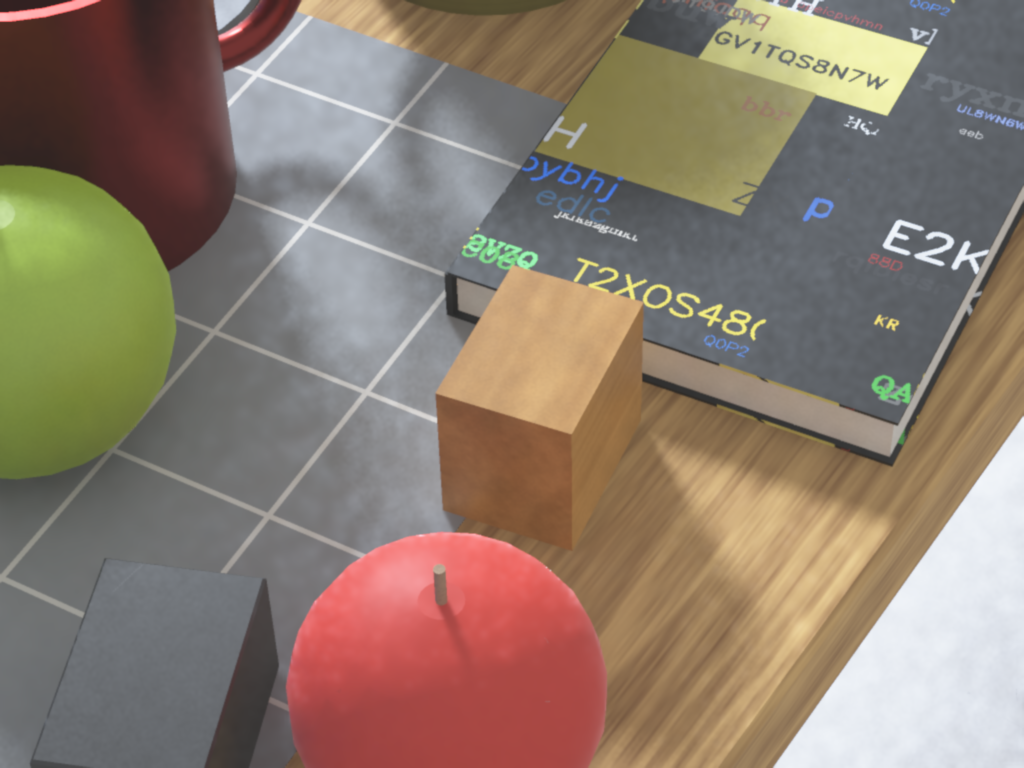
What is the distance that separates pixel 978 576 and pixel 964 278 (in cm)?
86.3

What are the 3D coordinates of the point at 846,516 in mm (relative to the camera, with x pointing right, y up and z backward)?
(80, -32, -609)

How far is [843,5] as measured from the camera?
28.13 inches

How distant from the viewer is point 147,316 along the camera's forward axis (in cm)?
59.3

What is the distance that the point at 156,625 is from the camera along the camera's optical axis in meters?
0.548

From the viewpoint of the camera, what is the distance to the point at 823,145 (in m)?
0.675

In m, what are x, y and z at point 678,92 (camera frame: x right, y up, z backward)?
(0.045, 0.079, -0.691)

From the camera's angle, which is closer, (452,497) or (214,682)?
(214,682)

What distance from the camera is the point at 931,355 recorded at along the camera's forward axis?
24.49 inches

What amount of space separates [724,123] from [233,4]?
0.507 feet

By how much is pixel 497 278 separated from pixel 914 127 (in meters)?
0.124

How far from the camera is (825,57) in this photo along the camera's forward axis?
699 mm

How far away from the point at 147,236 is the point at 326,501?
77 millimetres

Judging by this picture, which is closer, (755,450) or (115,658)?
(115,658)

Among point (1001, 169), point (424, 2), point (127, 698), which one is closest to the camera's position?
point (127, 698)

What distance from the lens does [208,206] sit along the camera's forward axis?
2.202ft

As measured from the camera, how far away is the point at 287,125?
0.709 meters
